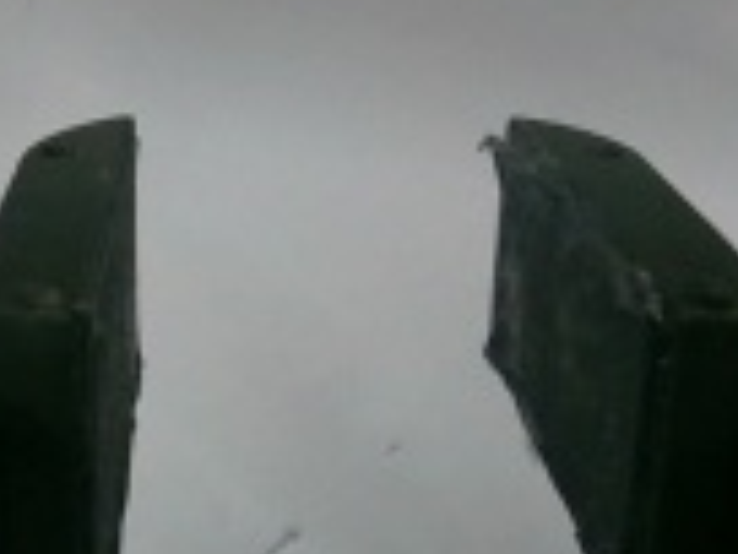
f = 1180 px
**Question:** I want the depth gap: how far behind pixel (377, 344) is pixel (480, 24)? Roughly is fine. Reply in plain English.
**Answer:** The camera's distance to pixel (480, 24) is greater than its distance to pixel (377, 344) by 32 millimetres.

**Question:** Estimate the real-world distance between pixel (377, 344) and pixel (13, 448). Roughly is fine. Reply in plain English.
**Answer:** Between pixel (377, 344) and pixel (13, 448), the distance is 100 millimetres.

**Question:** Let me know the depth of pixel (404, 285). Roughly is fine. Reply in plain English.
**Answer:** The distance between the lens and pixel (404, 285) is 173 millimetres.

